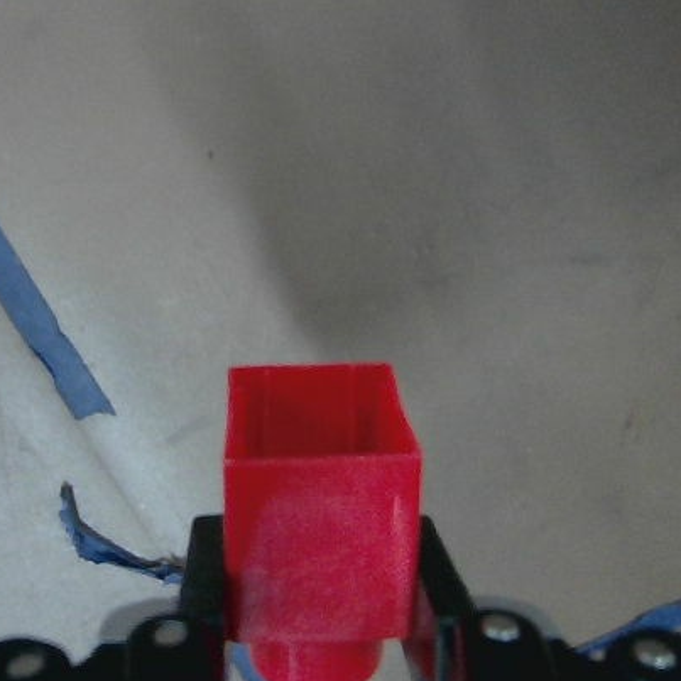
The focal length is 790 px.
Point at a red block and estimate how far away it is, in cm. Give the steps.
Pixel: (345, 550)
Opposite edges: (225, 525), (418, 525)
Size in pixels = 418 - 225 = 193 px
True size: about 3.1 cm
Depth = focal length * true size / size in pixels = 790 * 3.1 / 193 = 12.7 cm
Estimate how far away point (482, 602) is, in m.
0.226
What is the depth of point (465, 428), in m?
0.209
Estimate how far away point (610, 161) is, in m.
0.188
